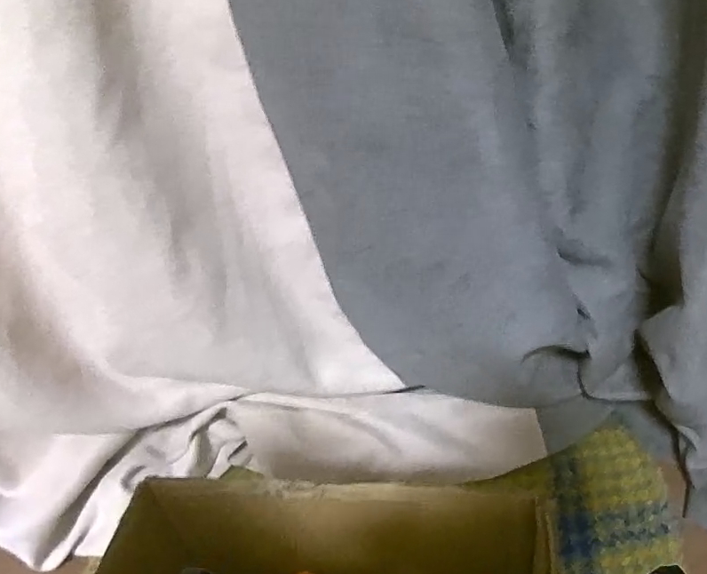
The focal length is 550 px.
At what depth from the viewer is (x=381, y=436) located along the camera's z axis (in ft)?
1.491

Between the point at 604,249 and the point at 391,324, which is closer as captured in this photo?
the point at 604,249

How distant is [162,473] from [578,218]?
1.345 feet

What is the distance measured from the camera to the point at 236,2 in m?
0.335

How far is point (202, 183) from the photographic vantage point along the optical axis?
0.387 metres

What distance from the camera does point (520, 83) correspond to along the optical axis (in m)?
0.282

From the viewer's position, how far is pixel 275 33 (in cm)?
32.4

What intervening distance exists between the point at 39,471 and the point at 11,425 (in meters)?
0.079

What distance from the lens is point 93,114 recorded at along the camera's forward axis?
1.009 ft

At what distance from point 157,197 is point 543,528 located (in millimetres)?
309

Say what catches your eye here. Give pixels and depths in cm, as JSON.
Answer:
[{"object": "cardboard box", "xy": [387, 548], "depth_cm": 28.1}, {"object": "grey curtain", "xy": [689, 166], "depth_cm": 25.0}]

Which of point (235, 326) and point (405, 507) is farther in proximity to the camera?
point (235, 326)

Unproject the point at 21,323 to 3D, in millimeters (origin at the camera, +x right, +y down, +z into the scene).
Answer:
(-262, 12, 376)

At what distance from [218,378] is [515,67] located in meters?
0.319

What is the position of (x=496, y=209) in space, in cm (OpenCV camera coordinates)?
(8.0, -4.7, 30.6)

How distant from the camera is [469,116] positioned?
0.279 meters

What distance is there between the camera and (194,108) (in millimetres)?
375

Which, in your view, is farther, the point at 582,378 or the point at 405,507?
the point at 582,378
